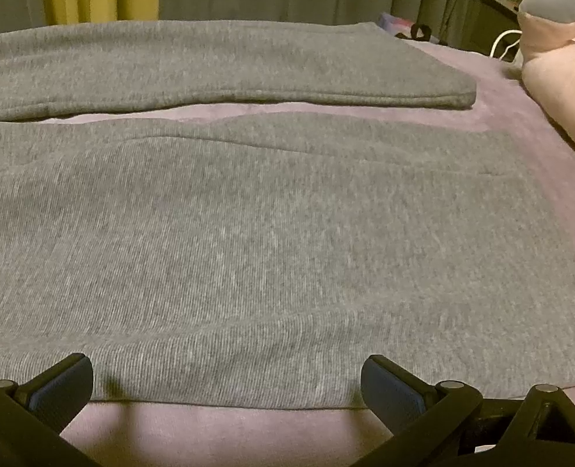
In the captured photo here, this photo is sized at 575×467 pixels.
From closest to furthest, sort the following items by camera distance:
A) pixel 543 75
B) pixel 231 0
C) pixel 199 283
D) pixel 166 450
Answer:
pixel 166 450 → pixel 199 283 → pixel 543 75 → pixel 231 0

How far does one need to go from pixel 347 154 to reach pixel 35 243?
23.5 cm

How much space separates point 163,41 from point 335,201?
238mm

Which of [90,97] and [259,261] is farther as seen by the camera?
[90,97]

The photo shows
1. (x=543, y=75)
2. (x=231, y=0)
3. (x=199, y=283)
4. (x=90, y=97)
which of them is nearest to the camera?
(x=199, y=283)

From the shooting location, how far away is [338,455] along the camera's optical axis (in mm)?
201

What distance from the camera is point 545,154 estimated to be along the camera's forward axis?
17.40 inches

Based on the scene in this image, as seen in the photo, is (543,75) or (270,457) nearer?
(270,457)

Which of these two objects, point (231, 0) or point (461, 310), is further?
point (231, 0)

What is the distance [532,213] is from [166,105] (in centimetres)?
33.4

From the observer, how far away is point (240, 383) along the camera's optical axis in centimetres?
21.2

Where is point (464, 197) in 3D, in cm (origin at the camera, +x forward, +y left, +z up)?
(33.4, -14.5, 3.0)

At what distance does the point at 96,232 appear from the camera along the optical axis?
0.256 m

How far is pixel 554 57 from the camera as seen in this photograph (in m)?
0.490

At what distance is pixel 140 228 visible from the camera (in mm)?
261

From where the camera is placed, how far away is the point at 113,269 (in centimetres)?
24.2

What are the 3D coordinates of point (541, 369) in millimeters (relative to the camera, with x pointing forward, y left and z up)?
(243, -171, -85)

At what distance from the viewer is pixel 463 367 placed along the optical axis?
234mm

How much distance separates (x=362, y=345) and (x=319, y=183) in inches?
4.84

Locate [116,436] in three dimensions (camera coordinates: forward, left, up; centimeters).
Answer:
(18.7, 8.3, -10.1)

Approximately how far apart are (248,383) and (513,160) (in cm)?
34.8

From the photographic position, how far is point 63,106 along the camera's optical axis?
325 mm

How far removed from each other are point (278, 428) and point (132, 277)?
4.69 inches
